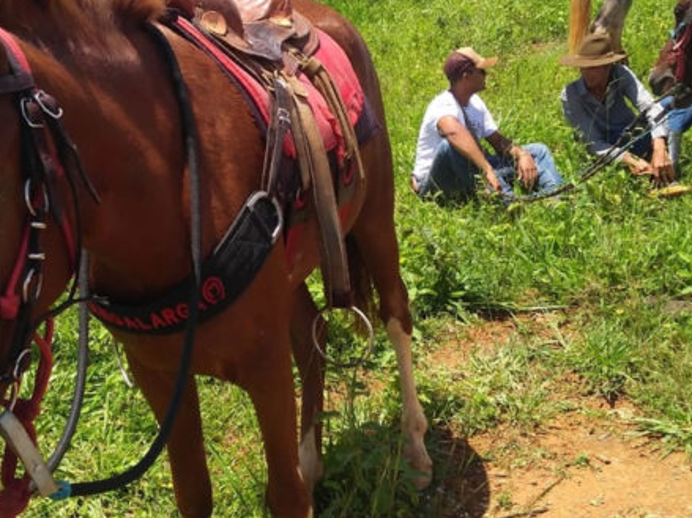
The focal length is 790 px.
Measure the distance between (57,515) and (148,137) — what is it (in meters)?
1.68

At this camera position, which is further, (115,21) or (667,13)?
(667,13)

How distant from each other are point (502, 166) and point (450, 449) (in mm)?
2676

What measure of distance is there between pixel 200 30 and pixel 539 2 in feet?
26.9

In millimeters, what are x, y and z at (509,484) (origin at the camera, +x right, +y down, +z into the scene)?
(569, 788, 2834)

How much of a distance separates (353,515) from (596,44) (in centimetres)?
403

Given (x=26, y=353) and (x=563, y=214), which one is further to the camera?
(x=563, y=214)

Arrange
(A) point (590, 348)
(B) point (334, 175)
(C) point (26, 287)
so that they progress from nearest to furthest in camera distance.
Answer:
(C) point (26, 287), (B) point (334, 175), (A) point (590, 348)

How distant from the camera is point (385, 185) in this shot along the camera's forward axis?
2910 millimetres

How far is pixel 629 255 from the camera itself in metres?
4.03

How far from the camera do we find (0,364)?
3.98 feet

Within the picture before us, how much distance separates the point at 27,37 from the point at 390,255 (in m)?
1.85

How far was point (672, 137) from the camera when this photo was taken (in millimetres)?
5317

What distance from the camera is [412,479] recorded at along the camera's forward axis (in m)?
2.70

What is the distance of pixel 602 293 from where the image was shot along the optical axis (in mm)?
3849

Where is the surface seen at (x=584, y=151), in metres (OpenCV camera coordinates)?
(1.59, -0.72, 5.43)

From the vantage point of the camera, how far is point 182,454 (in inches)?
82.1

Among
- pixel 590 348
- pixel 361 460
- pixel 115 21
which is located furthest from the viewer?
pixel 590 348

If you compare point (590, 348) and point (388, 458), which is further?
point (590, 348)

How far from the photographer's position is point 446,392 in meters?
3.28

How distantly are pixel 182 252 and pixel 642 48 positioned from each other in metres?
7.03

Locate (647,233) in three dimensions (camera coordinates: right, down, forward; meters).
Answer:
(1.61, -0.14, 4.39)

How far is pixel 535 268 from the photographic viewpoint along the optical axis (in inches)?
161
